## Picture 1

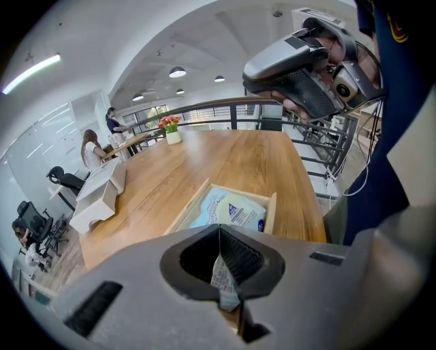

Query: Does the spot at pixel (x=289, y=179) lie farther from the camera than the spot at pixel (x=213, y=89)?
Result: No.
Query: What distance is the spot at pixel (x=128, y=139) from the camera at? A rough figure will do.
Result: 145 cm.
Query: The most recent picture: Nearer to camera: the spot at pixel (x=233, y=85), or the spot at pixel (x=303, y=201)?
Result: The spot at pixel (x=303, y=201).
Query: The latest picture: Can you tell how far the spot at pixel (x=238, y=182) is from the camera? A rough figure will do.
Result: 28 cm.
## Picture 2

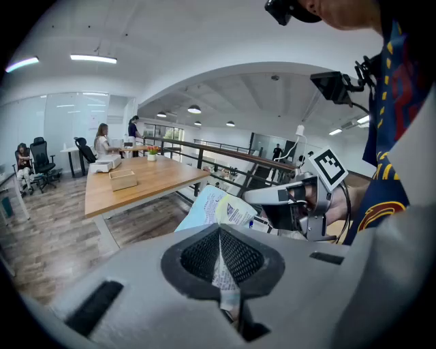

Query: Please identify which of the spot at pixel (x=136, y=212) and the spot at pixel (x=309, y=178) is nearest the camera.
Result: The spot at pixel (x=309, y=178).
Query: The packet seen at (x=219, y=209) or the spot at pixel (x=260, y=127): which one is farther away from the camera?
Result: The spot at pixel (x=260, y=127).
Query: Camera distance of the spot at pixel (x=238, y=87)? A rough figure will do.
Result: 351 cm.
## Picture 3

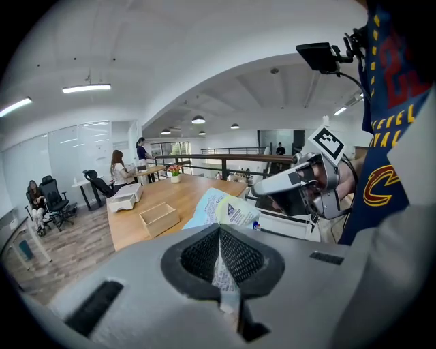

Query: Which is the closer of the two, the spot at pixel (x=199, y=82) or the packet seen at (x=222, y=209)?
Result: The packet seen at (x=222, y=209).
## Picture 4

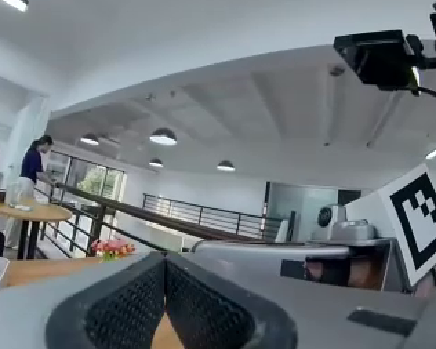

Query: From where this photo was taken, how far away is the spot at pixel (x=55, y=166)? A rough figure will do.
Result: 495 cm.
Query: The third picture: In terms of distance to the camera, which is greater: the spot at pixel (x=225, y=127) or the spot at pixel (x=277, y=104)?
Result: The spot at pixel (x=225, y=127).
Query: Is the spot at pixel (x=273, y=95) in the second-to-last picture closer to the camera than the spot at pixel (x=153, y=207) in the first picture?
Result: No.
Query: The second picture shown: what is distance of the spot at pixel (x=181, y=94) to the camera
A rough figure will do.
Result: 420 cm.
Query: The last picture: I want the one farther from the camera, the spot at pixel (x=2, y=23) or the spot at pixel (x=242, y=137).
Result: The spot at pixel (x=242, y=137).
